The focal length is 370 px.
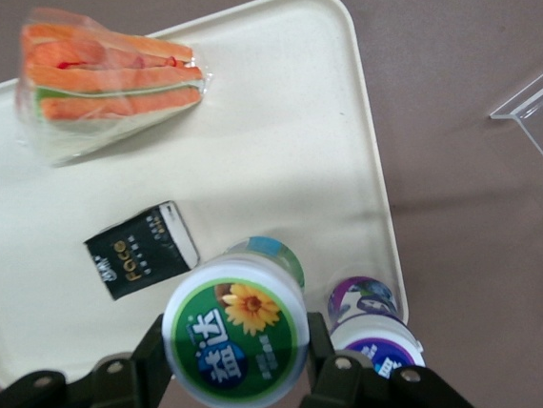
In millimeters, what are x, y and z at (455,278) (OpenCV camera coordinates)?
(137, 56, 273)

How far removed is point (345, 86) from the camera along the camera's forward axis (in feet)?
0.84

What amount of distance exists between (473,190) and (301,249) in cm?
13.0

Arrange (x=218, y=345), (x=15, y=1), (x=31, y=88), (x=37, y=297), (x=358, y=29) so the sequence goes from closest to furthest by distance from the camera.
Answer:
(x=218, y=345) < (x=31, y=88) < (x=358, y=29) < (x=15, y=1) < (x=37, y=297)

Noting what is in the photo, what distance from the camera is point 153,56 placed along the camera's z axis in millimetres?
236

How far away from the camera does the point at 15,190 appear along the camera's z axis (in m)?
0.31

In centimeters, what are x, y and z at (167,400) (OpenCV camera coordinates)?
(-9.4, 17.8, 32.9)

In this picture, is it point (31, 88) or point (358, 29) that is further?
point (358, 29)

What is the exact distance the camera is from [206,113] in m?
0.27

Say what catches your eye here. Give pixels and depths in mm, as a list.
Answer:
- cream tray (271,133): 269 mm
- purple-lidded bottle (380,345): 200 mm
- wrapped sandwich (110,76): 203 mm
- green gum (234,327): 131 mm
- black packet (141,248): 268 mm

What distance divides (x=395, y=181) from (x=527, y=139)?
0.293 feet

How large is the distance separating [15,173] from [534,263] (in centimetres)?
41.3

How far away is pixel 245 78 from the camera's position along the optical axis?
0.863 ft

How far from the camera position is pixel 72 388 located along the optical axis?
0.341ft

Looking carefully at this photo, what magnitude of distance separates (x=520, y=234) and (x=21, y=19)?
406 millimetres

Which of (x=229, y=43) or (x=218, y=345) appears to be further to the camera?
(x=229, y=43)

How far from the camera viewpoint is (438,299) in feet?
0.91

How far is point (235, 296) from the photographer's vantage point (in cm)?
13.0
